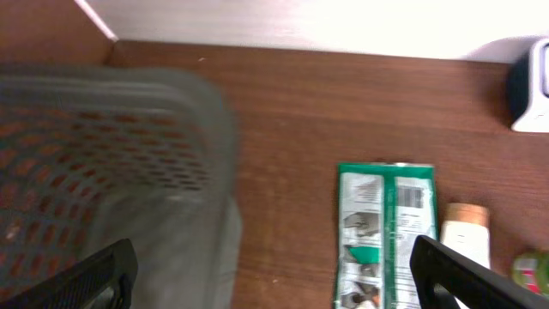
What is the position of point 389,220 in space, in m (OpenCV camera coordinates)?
(0.167, 0.095, 0.405)

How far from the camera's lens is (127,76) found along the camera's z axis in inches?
8.07

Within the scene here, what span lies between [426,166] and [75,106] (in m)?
0.461

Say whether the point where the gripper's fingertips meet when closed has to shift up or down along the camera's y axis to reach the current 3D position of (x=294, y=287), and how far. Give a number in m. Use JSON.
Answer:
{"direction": "down", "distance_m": 0.156}

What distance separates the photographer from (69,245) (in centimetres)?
38.1

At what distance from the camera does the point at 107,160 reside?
14.03 inches

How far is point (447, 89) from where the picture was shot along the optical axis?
501 millimetres

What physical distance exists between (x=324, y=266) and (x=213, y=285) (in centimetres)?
30.0

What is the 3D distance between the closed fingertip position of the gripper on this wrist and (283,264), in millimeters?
343

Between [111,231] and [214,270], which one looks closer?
[214,270]

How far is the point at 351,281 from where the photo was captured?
1.260 feet

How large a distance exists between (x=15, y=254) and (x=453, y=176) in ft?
1.972

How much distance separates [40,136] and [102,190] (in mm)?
140

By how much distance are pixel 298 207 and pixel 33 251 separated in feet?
1.146

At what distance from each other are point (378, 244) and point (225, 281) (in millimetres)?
225

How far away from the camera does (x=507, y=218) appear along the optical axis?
1.349 feet

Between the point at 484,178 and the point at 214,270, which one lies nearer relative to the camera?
the point at 214,270

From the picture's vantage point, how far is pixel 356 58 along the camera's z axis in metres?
0.543

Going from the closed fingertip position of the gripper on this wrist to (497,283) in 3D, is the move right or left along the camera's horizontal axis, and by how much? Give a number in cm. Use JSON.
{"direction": "right", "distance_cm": 5.5}

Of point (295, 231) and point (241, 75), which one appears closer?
point (295, 231)

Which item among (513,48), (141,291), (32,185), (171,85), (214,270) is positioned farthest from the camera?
(513,48)

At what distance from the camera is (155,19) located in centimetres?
55.2

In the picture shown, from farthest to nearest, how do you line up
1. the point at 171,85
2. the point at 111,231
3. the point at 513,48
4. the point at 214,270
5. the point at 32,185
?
the point at 513,48
the point at 111,231
the point at 32,185
the point at 171,85
the point at 214,270

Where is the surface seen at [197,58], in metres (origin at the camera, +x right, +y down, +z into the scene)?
(-0.161, -0.200, 0.576)

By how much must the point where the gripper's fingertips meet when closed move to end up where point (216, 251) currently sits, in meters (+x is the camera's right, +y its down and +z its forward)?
(-0.031, 0.018, 0.053)

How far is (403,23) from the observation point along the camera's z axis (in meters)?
0.471

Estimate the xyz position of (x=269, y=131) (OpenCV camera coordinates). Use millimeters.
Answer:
(-10, -42, 498)
